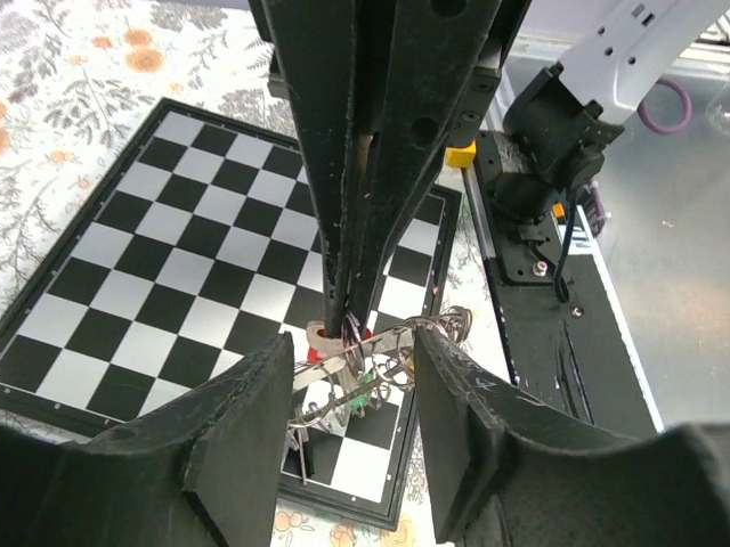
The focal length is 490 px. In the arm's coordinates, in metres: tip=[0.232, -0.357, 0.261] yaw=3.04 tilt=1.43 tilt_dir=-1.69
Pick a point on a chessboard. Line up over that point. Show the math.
Chessboard: pixel (177, 276)
Spot straight below the gripper: (305, 477)
Offset right in the picture ≈ -0.114 m
Offset up in the picture ≈ 0.148 m
Picture right, in the arm's axes = (cos(yaw), sin(yaw)) = (cos(3.04), sin(3.04)) = (-0.995, 0.101)
Picture up, in the arm's axes = (-sin(yaw), cos(yaw)) = (-0.101, -0.995)
Move = offset right * picture right + offset up * picture up = -0.114 * (-0.995, 0.101) + 0.148 * (-0.101, -0.995) = (0.098, -0.159) m
Goal = tip + move = (0.232, -0.357) + (0.098, -0.159) = (0.330, -0.516) m
Distance to move = sqrt(0.098^2 + (-0.159)^2) = 0.187 m
Lined up already (within 0.02 m)? 0.187 >= 0.02, so no
